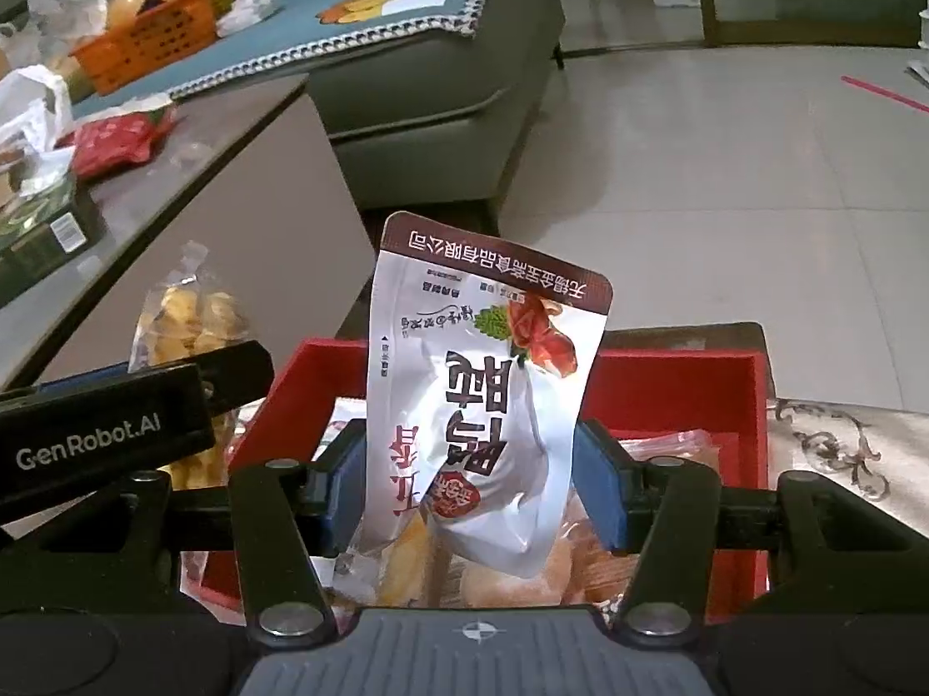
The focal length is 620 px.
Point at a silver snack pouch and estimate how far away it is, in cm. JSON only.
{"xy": [486, 331], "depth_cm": 14.7}
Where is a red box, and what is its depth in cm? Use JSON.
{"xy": [639, 391], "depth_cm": 33.3}
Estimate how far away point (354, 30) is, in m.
0.767
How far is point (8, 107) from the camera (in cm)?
64.4
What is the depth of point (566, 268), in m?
0.158
